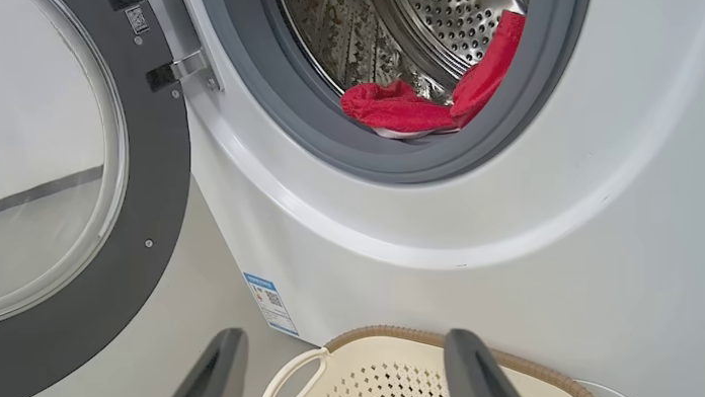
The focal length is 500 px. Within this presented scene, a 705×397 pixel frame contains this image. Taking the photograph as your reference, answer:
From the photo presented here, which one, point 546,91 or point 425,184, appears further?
point 425,184

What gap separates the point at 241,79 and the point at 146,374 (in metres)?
0.491

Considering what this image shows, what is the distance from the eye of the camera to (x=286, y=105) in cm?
47.1

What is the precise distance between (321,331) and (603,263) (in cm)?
39.5

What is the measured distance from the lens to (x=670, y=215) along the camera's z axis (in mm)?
288

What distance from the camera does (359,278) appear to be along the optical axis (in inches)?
20.29

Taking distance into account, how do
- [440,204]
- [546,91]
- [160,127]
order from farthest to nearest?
[160,127]
[440,204]
[546,91]

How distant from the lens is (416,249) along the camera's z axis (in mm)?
453

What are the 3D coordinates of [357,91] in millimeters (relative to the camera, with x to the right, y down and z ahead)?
(3, -100, 492)

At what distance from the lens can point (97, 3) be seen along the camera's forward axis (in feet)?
1.409

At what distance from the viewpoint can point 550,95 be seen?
318 mm

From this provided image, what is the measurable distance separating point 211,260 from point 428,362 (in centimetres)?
58.6

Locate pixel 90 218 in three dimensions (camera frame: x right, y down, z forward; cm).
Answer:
(-23.7, 1.8, 43.7)

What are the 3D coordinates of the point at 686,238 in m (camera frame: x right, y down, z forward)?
(0.190, 0.024, 0.289)

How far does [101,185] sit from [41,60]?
11.2 centimetres

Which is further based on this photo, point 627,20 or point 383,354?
point 383,354

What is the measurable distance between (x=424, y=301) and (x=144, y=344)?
53.3 cm

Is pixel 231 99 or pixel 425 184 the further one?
pixel 231 99

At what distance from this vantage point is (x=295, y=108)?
473 millimetres

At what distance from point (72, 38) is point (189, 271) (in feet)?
1.931

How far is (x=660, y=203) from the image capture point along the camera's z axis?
0.945 ft

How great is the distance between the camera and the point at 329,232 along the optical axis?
507 mm

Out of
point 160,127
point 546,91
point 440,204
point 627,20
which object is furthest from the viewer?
point 160,127
